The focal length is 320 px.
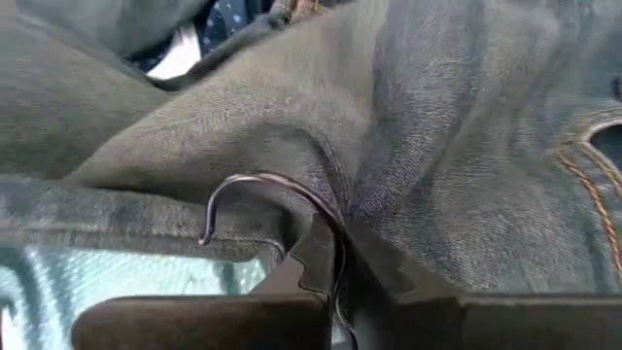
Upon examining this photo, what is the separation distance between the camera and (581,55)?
0.151 metres

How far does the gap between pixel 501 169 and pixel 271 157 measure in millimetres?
104

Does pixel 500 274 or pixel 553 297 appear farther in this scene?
pixel 500 274

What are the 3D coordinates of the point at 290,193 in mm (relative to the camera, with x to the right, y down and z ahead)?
(-6, 6, 105)

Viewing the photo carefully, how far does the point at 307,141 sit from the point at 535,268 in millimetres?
106

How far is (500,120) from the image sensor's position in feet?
0.475

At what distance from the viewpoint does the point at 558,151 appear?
142mm

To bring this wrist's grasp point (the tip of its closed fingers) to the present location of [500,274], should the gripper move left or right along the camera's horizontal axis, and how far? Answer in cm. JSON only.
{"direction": "right", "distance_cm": 6.6}

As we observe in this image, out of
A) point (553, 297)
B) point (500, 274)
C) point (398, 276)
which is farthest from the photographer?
point (500, 274)

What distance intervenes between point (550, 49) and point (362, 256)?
0.149m

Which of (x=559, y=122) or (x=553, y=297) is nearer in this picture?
(x=553, y=297)

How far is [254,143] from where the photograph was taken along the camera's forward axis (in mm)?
114

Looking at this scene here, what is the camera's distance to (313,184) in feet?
0.363

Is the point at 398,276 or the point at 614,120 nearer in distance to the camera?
the point at 398,276

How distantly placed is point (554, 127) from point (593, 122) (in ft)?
0.049

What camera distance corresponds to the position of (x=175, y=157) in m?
0.113

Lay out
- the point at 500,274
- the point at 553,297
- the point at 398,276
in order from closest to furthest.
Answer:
the point at 553,297 < the point at 398,276 < the point at 500,274

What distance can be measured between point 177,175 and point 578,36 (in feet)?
0.639

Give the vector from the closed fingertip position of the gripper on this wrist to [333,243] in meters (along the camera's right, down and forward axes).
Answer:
(-0.004, -0.001, -0.027)

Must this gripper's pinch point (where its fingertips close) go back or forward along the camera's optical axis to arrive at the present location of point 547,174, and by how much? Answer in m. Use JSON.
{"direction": "forward", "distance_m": 0.031}

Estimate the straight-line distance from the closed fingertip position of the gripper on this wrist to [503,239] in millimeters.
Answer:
74

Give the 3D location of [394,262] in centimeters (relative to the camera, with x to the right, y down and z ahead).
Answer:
(1.9, 1.9, 7.0)

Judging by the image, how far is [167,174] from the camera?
0.116m

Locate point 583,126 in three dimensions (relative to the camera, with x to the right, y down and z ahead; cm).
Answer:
(12.4, -2.2, 14.1)

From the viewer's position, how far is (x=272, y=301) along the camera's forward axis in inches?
1.37

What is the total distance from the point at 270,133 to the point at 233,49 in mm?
127

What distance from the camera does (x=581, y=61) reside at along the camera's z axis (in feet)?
0.494
